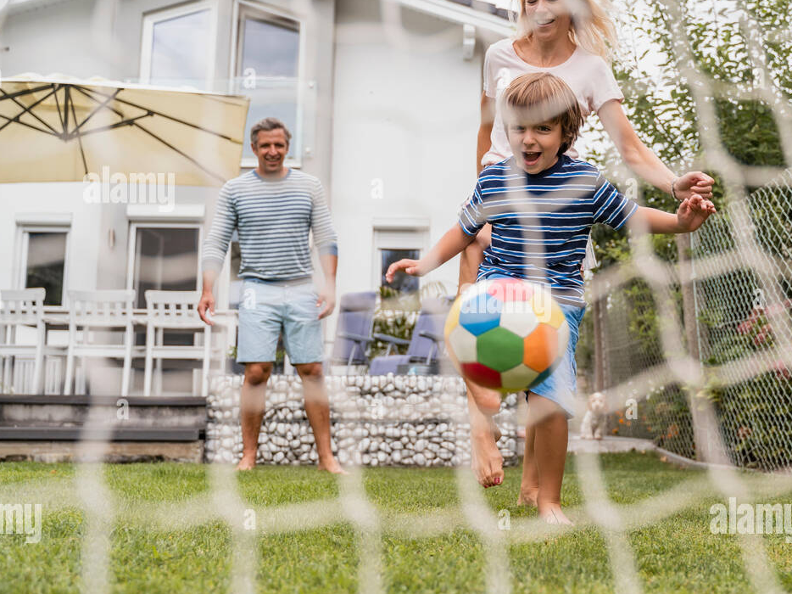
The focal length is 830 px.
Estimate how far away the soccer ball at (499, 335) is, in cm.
184.5
